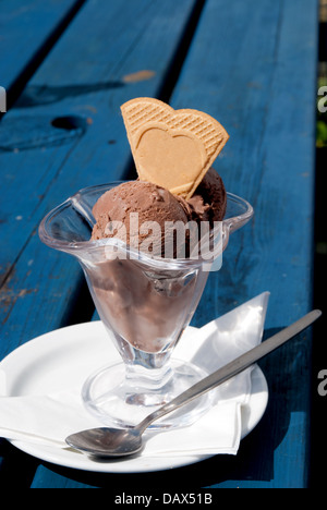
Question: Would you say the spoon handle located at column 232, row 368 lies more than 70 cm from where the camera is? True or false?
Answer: False.

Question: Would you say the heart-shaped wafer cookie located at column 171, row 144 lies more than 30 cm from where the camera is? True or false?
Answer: True.

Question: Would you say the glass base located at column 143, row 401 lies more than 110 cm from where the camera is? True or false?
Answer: False.

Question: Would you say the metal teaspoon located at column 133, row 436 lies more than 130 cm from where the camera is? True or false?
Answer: False.

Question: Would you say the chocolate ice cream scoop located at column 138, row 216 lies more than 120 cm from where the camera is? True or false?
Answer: False.

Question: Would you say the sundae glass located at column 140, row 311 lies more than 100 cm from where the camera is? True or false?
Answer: False.

